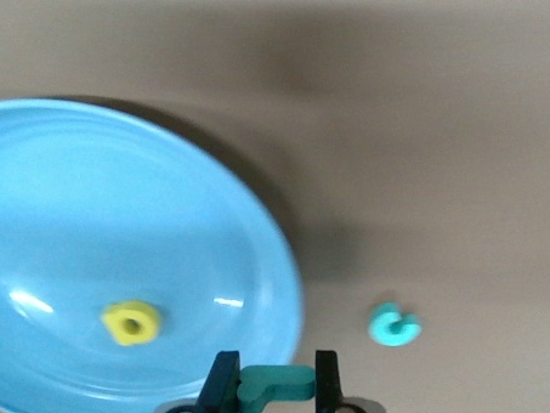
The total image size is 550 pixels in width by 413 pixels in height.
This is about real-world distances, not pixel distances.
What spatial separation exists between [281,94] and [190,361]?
0.159 metres

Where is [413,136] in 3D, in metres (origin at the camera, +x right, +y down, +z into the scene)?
(0.061, -0.031, 0.202)

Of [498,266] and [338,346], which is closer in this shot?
[498,266]

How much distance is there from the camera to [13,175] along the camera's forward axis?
22.0 cm

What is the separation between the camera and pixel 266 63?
192mm

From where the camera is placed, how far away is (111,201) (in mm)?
223

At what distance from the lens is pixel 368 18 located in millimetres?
180

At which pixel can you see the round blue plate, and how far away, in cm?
[58, 231], 23.4 cm

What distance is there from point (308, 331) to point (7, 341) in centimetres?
16.4

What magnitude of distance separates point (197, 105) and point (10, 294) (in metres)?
0.146

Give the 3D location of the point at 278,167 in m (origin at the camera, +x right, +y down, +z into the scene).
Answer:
(0.002, -0.018, 0.213)

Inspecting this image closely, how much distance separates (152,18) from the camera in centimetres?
18.7

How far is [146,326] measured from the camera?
251 mm

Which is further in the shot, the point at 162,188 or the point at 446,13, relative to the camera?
the point at 162,188

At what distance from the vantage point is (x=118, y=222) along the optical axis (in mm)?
229

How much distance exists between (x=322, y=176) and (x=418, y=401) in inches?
6.46

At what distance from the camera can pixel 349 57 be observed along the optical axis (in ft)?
0.618

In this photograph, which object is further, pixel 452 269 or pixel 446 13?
pixel 452 269
